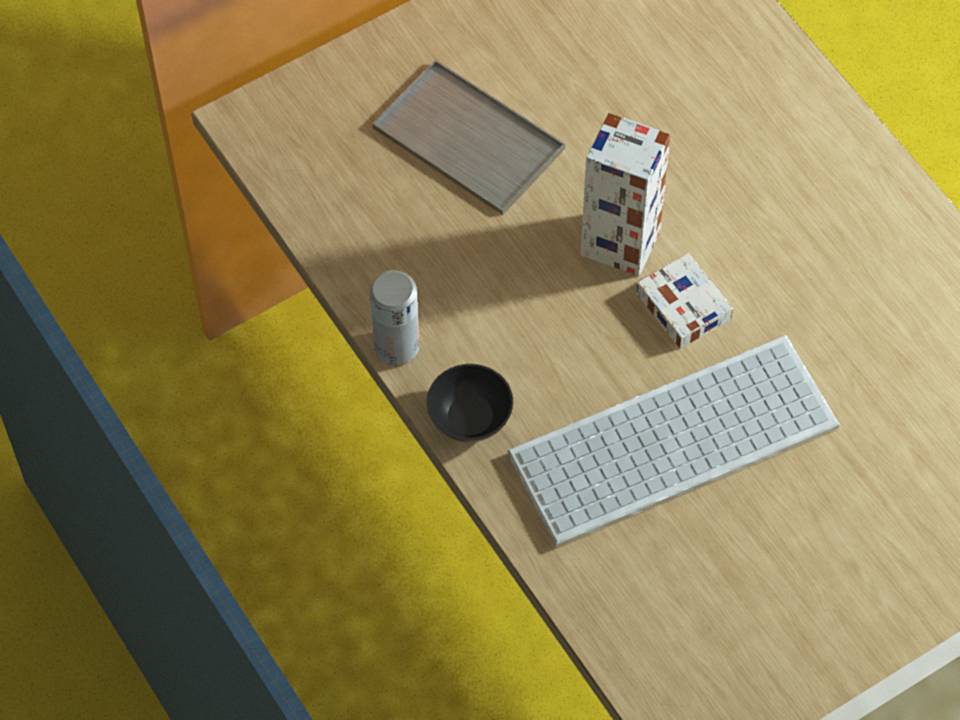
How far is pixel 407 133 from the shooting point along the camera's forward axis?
3.12 m

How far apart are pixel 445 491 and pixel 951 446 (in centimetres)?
93.1

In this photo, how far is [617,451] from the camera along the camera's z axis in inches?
113.76

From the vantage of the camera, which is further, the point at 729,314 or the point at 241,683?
the point at 729,314

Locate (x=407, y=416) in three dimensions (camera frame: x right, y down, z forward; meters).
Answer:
(-0.084, 0.065, 2.933)

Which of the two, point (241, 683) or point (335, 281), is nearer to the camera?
point (241, 683)

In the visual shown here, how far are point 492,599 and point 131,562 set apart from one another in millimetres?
750

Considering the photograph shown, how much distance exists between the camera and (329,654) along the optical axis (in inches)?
137.99

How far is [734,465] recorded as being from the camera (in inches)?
113.52

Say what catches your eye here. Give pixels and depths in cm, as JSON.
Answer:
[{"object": "bowl", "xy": [470, 402], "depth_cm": 293.6}, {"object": "can", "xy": [394, 317], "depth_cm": 286.3}]

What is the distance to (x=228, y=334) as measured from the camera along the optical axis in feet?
12.31

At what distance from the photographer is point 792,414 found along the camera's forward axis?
2.91 m

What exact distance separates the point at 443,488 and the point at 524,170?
0.68 m

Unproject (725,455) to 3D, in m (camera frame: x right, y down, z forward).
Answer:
(0.278, 0.108, 2.886)

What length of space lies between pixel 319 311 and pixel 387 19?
678 mm

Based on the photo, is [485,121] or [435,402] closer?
[435,402]

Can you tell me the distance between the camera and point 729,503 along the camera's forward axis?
9.434ft

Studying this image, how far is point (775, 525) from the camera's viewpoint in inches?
112.67
